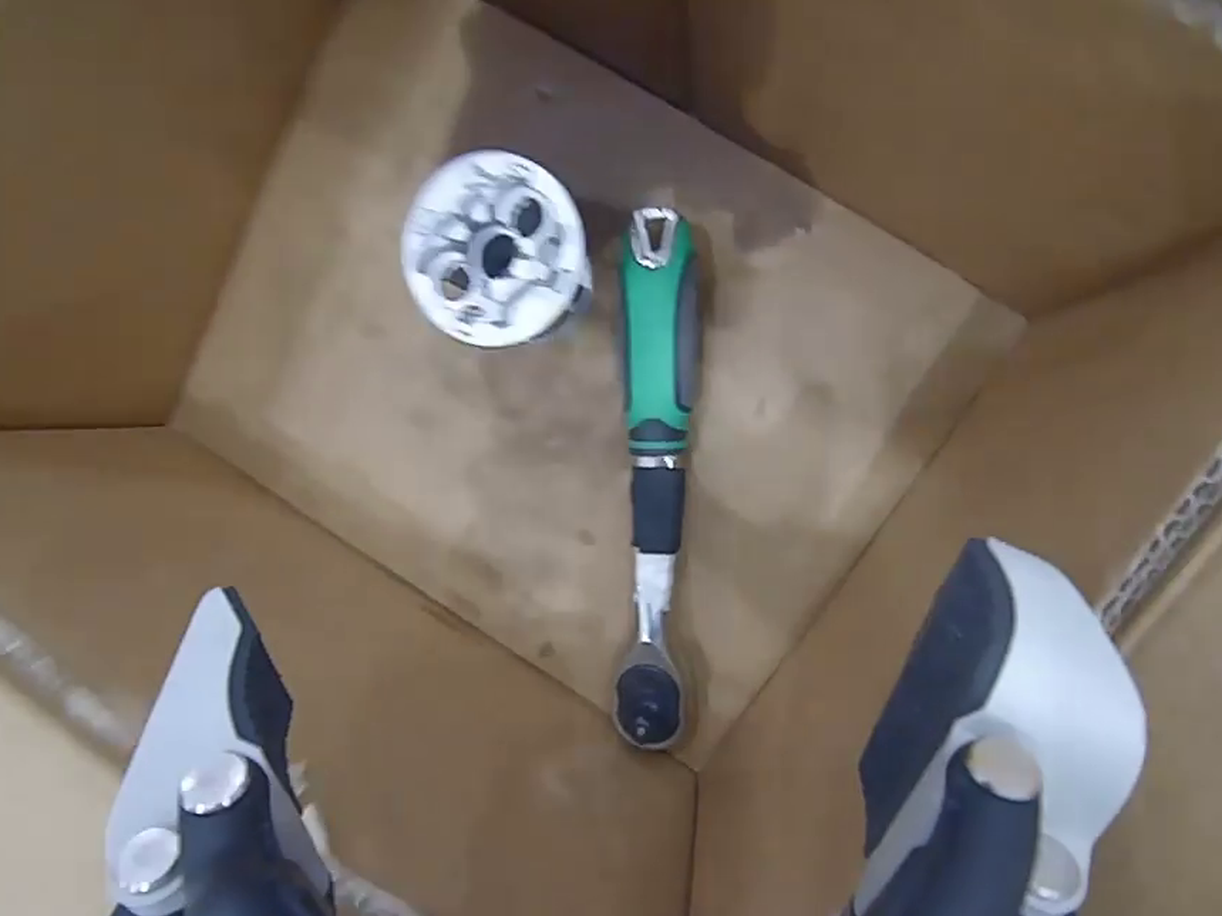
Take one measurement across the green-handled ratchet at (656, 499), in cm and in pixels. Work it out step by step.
Physical size ≈ 20.6 cm
Opposite edges: (653, 750), (661, 208)
Size in the image = √((661 − 653)² + (750 − 208)²) = 542 px
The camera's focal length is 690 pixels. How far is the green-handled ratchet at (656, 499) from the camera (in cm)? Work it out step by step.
Depth = focal length × physical size ÷ size in the image = 690 × 20.6 ÷ 542 = 26.2 cm
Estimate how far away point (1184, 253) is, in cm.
14.9
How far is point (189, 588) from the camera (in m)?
0.22
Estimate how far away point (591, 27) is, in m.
0.22
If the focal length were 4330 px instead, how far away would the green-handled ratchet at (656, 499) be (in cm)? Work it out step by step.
Depth = focal length × physical size ÷ size in the image = 4330 × 20.6 ÷ 542 = 164.6 cm
